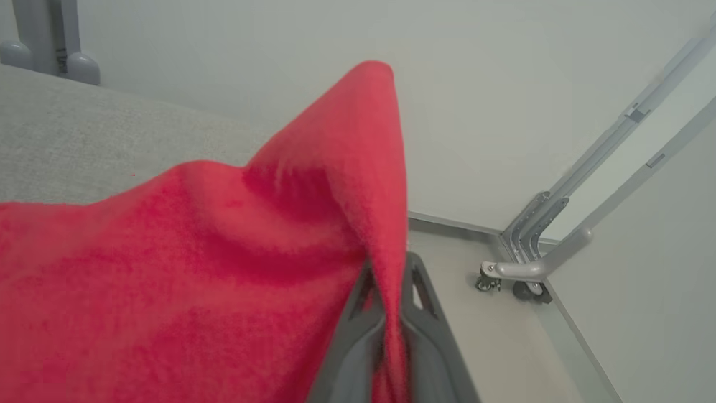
> At what distance from the camera does point <404, 48> appear (cm)? Leave out the unit.
57.3
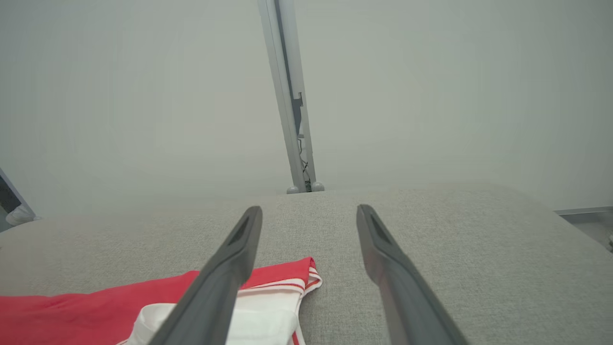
> At what distance from the camera does point <561, 243> appear (cm)? Leave out the unit.
24.7
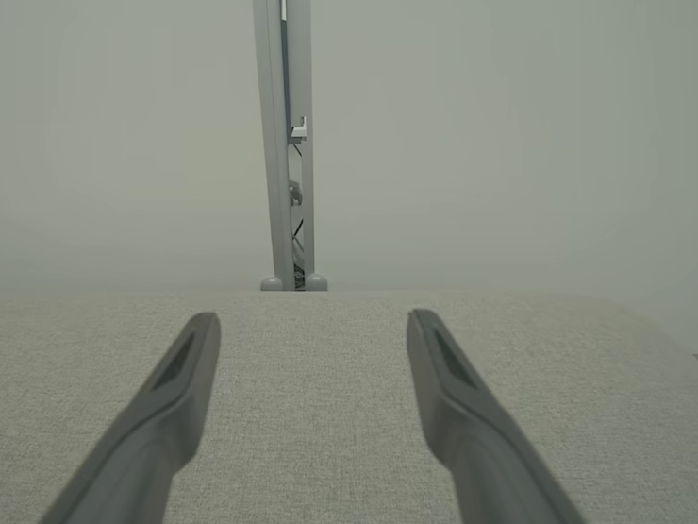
> At what distance from the camera does point <73, 505> appear (cm)? Leave out the unit.
5.6
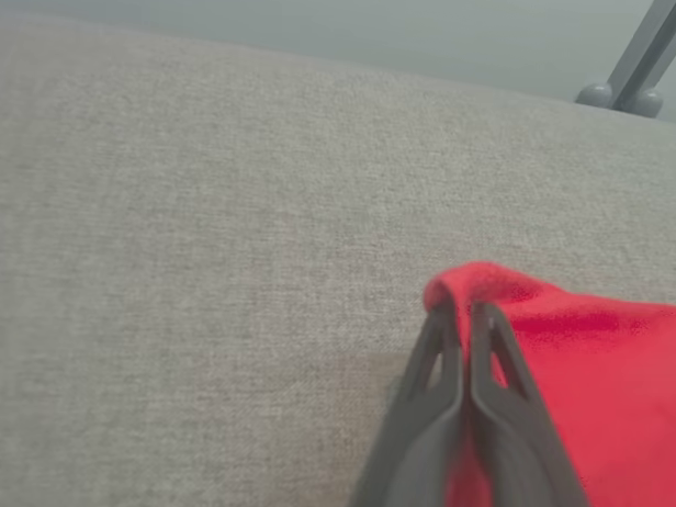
> At what distance from the camera does point <114, 105> appear (cm)? Leave out the unit.
20.0
